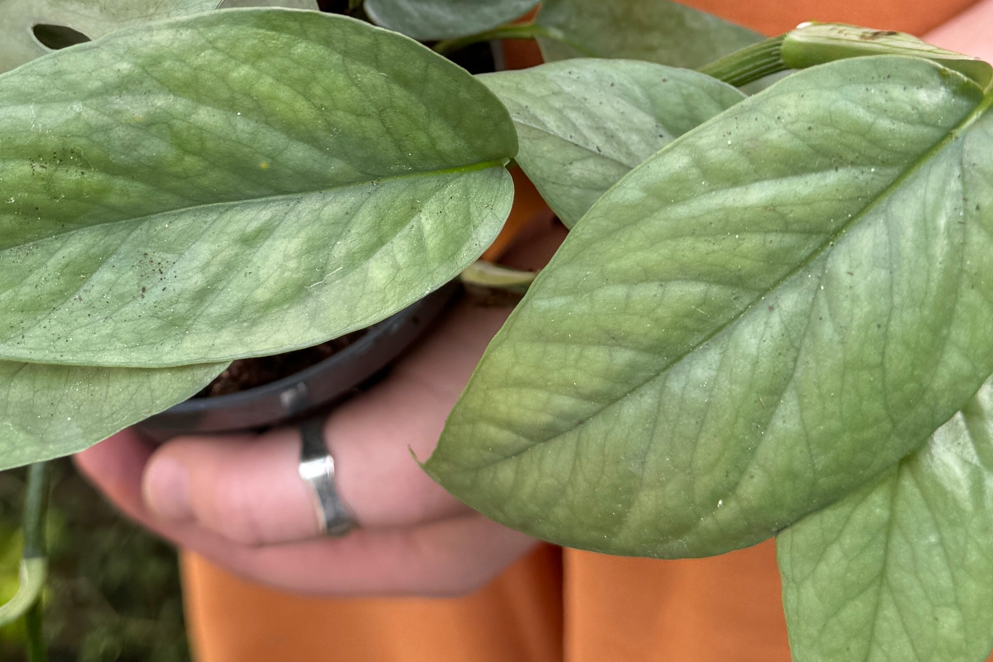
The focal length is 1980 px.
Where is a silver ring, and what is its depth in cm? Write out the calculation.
Location: (323, 479)
Edge pixels: (308, 419), (337, 537)
Span in pixels = √((337 - 308)² + (537 - 419)²) = 122 px
Physical span ≈ 2.1 cm
Depth = focal length · physical span / span in pixels = 1980 · 2.1 / 122 = 34.1 cm
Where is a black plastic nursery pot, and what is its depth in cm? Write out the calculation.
Location: (305, 377)
Edge pixels: (157, 442), (460, 287)
Span in pixels = √((460 - 157)² + (442 - 287)²) = 340 px
Physical span ≈ 5.7 cm
Depth = focal length · physical span / span in pixels = 1980 · 5.7 / 340 = 33.2 cm
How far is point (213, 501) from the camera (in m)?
0.353
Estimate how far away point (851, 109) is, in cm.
23.2
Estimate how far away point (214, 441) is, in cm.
35.4
